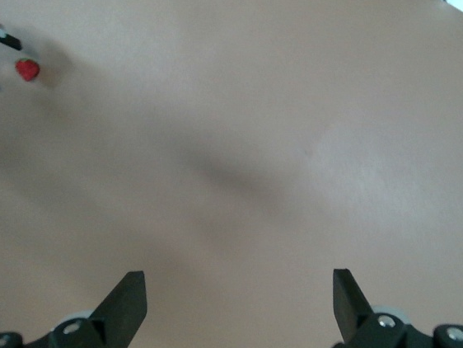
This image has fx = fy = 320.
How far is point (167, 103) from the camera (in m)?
0.506
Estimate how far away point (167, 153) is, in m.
0.505
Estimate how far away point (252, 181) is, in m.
0.485
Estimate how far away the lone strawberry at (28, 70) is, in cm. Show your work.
Real size ≈ 4.2 cm
Edge pixels: (18, 60), (35, 77)
Size in the image = √((35 − 18)² + (77 − 60)²) = 24 px
Depth = focal length × real size / size in the image = 320 × 4.2 / 24 = 56.0 cm
